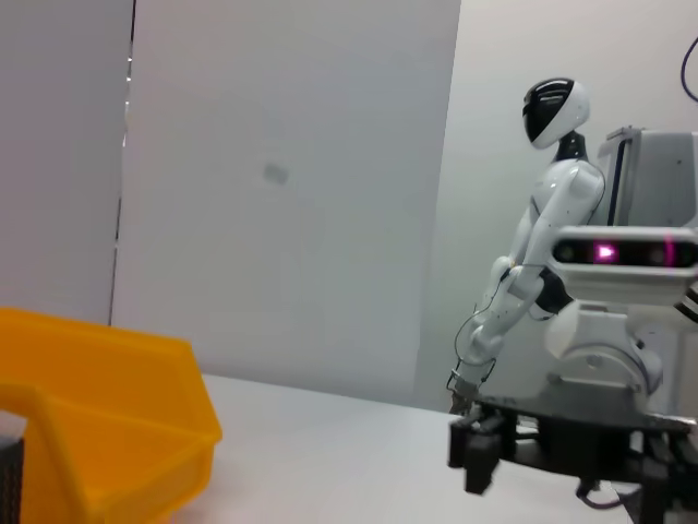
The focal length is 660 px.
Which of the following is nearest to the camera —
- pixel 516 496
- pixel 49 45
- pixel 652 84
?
pixel 516 496

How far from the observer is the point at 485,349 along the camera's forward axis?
194.5 cm

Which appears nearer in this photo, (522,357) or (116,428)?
(116,428)

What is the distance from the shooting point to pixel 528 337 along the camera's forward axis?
2545mm

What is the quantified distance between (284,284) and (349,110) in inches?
9.12

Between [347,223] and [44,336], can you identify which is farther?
[347,223]

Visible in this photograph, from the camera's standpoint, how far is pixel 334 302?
840mm

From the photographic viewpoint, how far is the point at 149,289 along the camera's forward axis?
2.892 ft

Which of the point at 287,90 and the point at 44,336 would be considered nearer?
the point at 44,336

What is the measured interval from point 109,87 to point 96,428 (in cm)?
49.8

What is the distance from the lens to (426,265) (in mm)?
823

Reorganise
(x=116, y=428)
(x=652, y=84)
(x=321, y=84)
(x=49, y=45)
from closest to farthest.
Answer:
(x=116, y=428)
(x=49, y=45)
(x=321, y=84)
(x=652, y=84)

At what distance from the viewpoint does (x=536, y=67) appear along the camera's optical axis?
247.7 centimetres

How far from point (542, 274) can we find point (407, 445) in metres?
1.37

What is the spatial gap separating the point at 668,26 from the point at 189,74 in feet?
7.06

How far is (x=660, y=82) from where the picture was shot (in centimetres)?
241.6

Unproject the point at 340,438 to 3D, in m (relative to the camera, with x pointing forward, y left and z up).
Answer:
(0.656, 0.001, -0.171)

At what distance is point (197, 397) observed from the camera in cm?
47.2

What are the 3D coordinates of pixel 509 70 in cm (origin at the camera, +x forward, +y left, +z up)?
(249.2, -62.5, 72.4)

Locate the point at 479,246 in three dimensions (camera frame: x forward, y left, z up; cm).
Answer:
(255.5, -52.8, 7.2)

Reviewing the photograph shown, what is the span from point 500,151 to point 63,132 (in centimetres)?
200.7

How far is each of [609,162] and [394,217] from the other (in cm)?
140.8

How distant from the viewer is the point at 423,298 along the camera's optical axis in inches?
32.58
